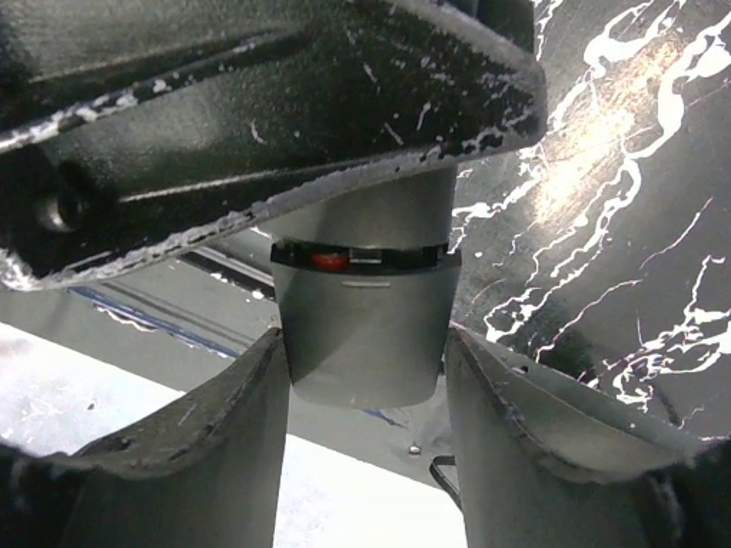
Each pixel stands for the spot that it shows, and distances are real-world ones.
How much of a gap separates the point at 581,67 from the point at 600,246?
0.347 ft

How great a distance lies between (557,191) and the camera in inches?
11.80

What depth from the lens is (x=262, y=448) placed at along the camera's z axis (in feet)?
0.353

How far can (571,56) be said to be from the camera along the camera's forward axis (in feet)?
0.844

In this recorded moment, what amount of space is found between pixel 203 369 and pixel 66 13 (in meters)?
0.358

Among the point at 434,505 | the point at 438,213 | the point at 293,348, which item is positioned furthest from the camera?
the point at 434,505

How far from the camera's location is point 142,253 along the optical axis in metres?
0.085

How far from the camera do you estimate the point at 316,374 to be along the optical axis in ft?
0.453

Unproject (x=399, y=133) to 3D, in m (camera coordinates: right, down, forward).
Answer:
(0.005, -0.020, 0.081)

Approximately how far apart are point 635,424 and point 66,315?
41.3cm

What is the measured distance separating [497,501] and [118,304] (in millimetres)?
344

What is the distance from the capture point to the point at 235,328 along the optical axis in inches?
15.02

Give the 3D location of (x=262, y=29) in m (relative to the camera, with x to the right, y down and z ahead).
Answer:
(-0.013, -0.031, 0.071)

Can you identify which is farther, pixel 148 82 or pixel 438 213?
pixel 438 213

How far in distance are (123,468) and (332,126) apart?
0.051 m

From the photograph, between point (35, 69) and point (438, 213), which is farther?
point (438, 213)

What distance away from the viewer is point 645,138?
27.7 cm

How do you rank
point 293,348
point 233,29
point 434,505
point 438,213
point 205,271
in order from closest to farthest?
point 233,29
point 438,213
point 293,348
point 205,271
point 434,505

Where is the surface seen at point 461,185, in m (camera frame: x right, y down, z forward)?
(0.052, -0.048, 0.303)

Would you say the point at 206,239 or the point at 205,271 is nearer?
the point at 206,239

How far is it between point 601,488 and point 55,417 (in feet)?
1.647

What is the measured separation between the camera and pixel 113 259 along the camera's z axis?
3.33 inches

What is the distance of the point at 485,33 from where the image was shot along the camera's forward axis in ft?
0.234
